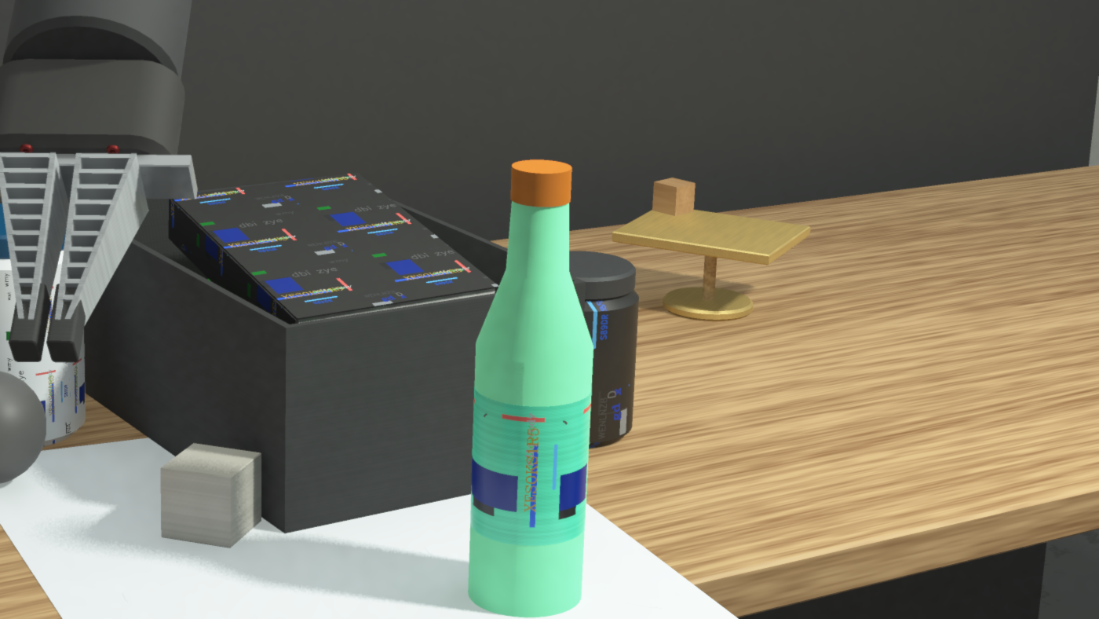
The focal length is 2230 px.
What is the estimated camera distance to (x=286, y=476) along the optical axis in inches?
48.60

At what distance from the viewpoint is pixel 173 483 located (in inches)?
48.01

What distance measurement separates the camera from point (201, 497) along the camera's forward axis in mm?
1217

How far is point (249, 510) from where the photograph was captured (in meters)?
1.239

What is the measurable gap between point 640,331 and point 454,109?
0.349 m

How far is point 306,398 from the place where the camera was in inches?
48.37

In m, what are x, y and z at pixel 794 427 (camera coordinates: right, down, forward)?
(0.159, 0.077, 1.449)

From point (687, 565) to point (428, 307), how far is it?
20.5 centimetres

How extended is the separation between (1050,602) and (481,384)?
1.784 metres

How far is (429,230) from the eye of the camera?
139.0 centimetres

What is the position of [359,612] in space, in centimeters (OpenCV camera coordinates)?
(-9.8, 15.6, 114.7)

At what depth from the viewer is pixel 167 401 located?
53.19 inches

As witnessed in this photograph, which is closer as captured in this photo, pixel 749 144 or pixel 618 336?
pixel 618 336

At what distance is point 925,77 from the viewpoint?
7.154 ft

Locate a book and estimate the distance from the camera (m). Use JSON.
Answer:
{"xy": [319, 249], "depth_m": 1.349}

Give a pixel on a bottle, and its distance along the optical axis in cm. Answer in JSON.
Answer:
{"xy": [531, 413], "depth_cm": 111.7}

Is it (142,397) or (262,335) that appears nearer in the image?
(262,335)

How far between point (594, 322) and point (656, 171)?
26.85 inches
